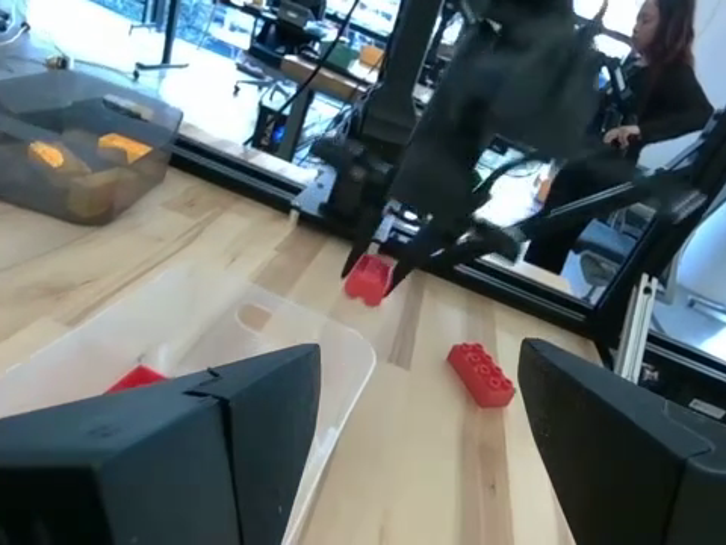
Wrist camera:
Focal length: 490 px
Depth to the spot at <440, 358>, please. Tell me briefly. Roughly 475 mm.
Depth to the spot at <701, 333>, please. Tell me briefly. Roughly 3408 mm.
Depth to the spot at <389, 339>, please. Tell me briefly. Roughly 471 mm.
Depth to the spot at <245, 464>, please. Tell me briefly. Roughly 65 mm.
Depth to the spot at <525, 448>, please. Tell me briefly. Roughly 401 mm.
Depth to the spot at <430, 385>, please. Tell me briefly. Roughly 431 mm.
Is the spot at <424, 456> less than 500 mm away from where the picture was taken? Yep
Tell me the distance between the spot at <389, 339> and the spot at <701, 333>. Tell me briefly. Approximately 3804 mm.
